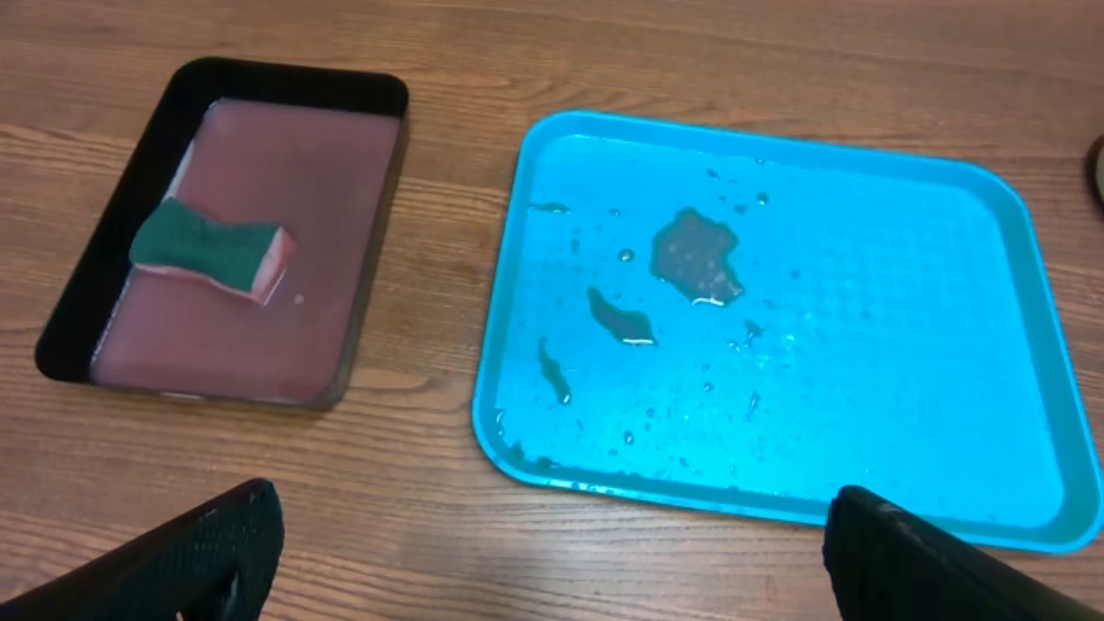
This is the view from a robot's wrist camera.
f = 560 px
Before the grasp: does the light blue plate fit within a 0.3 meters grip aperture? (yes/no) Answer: no
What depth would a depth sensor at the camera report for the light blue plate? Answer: Estimated at 0.393 meters.
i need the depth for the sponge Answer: That's 0.378 meters.
